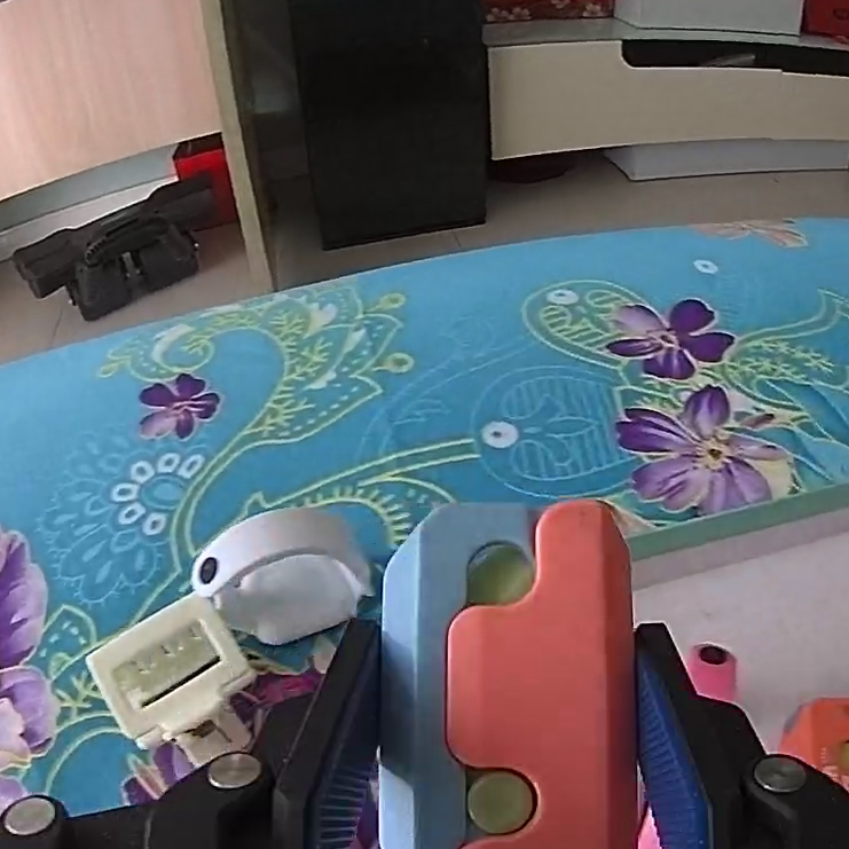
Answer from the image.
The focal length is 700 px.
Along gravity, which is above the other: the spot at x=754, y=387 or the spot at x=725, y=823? spot at x=725, y=823
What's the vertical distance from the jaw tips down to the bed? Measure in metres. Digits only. 0.100
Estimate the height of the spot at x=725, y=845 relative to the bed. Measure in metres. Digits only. 0.140
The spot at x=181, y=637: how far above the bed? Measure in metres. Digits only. 0.022
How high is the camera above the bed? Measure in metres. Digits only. 0.220
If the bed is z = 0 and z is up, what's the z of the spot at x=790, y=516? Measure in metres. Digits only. 0.019
